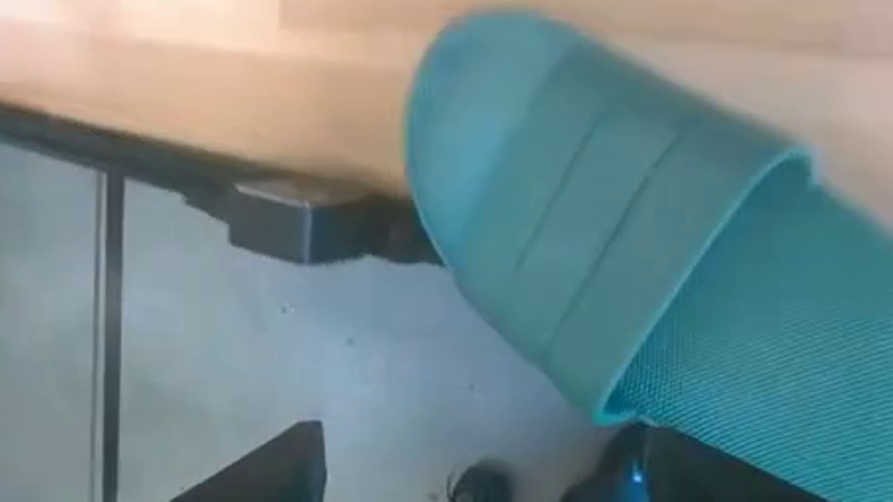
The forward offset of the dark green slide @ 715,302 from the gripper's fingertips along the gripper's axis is 88 mm.
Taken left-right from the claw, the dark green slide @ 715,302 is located 73 mm to the right.
